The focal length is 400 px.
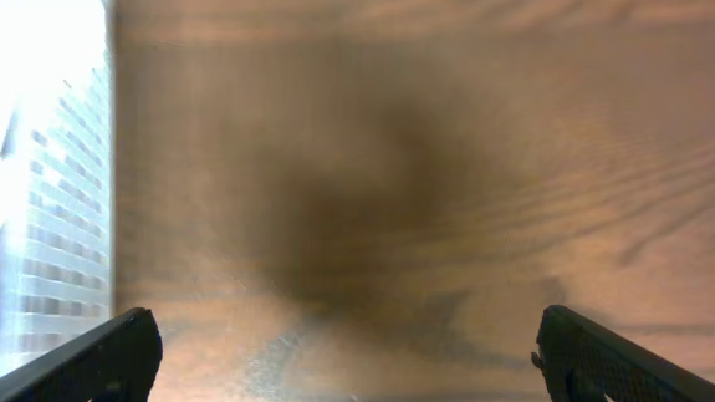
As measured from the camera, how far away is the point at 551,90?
0.285m

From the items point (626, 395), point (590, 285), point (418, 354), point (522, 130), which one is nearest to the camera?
point (626, 395)

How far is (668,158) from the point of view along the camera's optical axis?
0.910ft

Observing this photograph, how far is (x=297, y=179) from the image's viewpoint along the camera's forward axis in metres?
0.245

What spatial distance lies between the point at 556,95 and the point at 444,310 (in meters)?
0.170

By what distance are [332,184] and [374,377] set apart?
11.1 cm

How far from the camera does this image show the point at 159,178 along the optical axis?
23.6 cm

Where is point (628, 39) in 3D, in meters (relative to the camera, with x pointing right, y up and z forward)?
(0.203, 0.121, 0.306)

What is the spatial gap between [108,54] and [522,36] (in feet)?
0.942

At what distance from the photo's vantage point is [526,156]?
267mm

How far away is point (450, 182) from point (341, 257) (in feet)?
0.274

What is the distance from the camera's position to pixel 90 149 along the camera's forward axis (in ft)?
0.680

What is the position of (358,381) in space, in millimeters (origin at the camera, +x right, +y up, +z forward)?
(0, -96, 216)

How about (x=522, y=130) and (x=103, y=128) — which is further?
(x=522, y=130)

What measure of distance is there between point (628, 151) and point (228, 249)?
26.7 cm

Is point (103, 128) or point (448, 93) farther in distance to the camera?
point (448, 93)

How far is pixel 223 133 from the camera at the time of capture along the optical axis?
0.818ft

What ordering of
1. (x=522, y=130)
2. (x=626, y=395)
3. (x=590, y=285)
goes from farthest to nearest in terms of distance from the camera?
(x=522, y=130) > (x=590, y=285) > (x=626, y=395)

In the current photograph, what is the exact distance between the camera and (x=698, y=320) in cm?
24.5

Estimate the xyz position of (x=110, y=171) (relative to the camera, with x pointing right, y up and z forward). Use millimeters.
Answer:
(-146, 17, 230)

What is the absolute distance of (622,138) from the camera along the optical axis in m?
0.279

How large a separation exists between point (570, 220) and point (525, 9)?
0.538ft

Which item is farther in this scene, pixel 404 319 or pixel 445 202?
pixel 445 202
